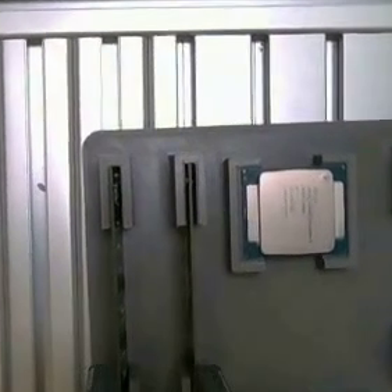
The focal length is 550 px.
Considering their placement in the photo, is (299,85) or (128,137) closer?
(128,137)

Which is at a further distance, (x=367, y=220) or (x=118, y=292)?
(x=367, y=220)

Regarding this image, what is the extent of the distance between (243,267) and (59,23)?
0.532ft

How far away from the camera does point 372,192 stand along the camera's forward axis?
11.99 inches

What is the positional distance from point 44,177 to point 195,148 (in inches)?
3.25

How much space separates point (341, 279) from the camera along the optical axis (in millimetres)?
303

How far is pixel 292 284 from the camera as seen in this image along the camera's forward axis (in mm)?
298

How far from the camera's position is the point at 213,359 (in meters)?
0.292

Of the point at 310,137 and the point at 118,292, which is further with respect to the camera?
the point at 310,137

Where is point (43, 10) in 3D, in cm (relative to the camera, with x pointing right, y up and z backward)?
(-8.2, 10.0, -28.9)

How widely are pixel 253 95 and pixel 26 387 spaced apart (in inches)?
7.98

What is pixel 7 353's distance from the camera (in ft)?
0.942

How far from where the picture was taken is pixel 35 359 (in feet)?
0.950

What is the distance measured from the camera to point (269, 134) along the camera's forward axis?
0.297m

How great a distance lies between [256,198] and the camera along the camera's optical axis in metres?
0.283

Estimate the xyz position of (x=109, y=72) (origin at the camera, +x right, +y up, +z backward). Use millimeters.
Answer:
(-48, 67, -296)

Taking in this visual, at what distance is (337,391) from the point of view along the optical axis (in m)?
0.303

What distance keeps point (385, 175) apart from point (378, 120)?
30 millimetres

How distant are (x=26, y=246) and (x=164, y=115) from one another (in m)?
0.103

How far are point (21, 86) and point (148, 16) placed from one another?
0.078 meters

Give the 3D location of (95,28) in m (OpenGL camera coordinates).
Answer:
(-0.054, 0.090, -0.292)
